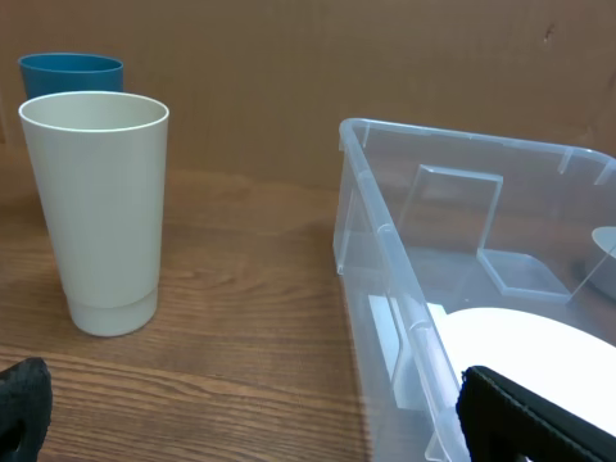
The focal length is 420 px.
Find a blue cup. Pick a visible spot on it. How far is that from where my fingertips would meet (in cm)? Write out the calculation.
Where the fingertips would meet: pixel (254, 379), depth ~ 9.5 cm
Blue cup: pixel (44, 81), depth ~ 34.7 cm
Forward = object depth - fingertip depth = 34.7 - 9.5 = 25.2 cm
Right of the fingertips ~ -17.9 cm
Down from the fingertips ~ -16.0 cm
Straight-line distance = sqrt(forward**2 + right**2 + down**2) = sqrt(25.2**2 + (-17.9)**2 + (-16.0)**2) = 34.8 cm
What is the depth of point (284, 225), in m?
0.504
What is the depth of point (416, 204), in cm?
46.2
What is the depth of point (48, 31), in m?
0.544
